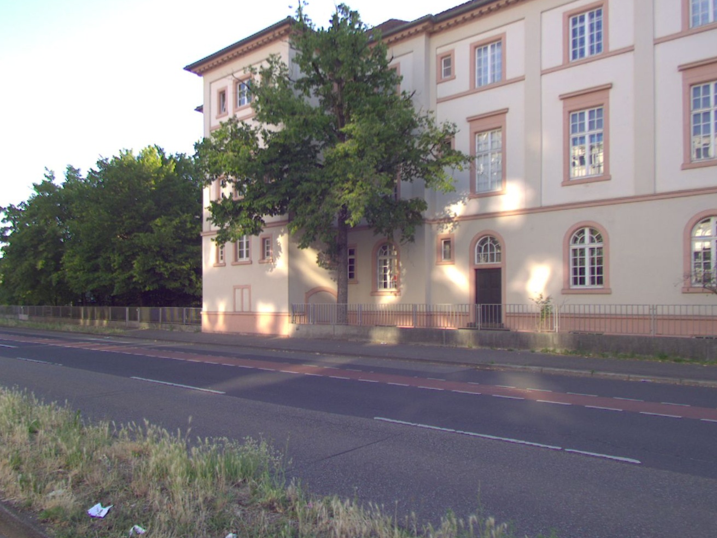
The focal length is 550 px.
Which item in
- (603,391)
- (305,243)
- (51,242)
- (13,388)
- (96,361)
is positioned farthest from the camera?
(51,242)

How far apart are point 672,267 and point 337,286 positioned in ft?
37.5

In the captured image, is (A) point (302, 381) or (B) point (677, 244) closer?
(A) point (302, 381)

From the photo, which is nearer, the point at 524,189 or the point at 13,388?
the point at 13,388

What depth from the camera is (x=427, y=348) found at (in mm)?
17919

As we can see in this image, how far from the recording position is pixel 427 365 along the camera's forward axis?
14.6 metres

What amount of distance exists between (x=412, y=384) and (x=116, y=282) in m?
23.4

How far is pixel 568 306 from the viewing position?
66.0 ft

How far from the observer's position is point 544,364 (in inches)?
556

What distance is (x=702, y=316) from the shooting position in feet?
58.3

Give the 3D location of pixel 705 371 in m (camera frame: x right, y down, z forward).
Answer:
(7.53, 2.19, 12.79)

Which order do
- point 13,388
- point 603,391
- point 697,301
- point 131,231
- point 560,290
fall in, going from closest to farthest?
point 13,388, point 603,391, point 697,301, point 560,290, point 131,231

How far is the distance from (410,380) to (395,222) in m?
10.4

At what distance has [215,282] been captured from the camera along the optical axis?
25384 millimetres

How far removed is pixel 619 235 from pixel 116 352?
17.2 m

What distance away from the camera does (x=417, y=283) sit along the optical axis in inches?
917

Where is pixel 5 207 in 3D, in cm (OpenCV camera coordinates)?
(-2762, -471, 4016)

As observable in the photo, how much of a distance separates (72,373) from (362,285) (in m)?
15.3

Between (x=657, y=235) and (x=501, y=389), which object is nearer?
(x=501, y=389)

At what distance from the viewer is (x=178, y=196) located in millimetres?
32460

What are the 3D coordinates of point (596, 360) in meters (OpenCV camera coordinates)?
(5.98, 2.26, 14.50)

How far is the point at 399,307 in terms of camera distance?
2371cm

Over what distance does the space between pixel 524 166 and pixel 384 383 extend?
44.3 ft
